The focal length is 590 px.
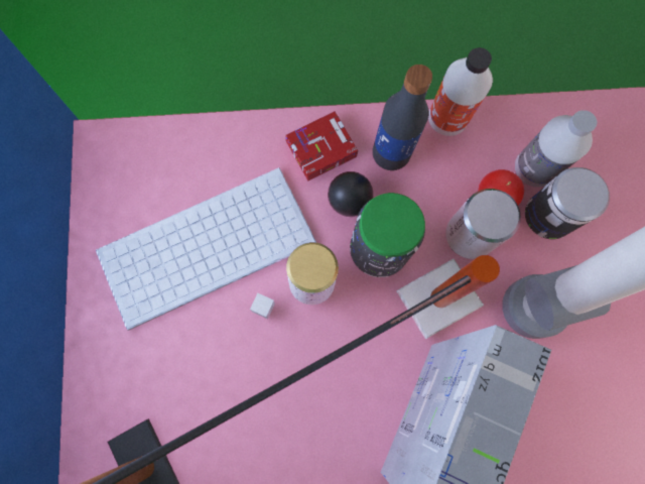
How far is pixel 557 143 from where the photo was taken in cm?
78.6

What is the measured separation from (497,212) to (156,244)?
0.479 metres

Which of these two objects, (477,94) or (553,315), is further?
(477,94)

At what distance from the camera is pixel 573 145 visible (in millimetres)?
778

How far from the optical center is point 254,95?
5.301ft

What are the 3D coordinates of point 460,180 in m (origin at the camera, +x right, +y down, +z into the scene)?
(0.208, -0.093, 0.903)

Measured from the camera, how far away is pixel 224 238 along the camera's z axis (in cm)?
85.8

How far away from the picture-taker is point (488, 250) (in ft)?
2.686

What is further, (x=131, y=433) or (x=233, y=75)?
(x=233, y=75)

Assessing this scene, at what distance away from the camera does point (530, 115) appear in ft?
3.054

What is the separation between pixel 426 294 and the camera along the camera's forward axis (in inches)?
33.27

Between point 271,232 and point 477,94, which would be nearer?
point 477,94

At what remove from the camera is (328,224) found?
2.892 ft

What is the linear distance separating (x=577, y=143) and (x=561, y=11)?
3.658 feet

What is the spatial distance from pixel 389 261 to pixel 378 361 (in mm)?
170

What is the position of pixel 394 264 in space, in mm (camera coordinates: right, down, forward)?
(93, 30, 770)

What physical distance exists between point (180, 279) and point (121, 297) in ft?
0.295
